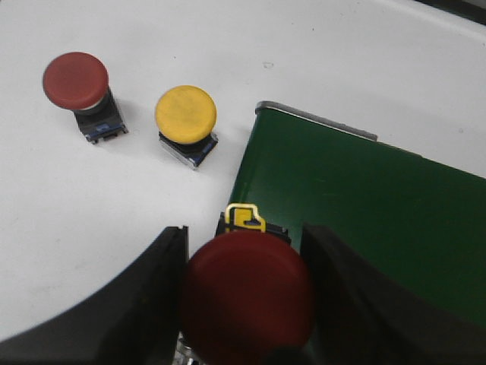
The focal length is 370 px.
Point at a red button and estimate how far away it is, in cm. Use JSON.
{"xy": [74, 81], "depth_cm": 22.9}
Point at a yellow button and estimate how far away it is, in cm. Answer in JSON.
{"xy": [184, 109], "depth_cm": 23.2}
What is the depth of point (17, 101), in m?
0.298
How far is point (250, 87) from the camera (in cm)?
32.2
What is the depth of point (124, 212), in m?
0.286
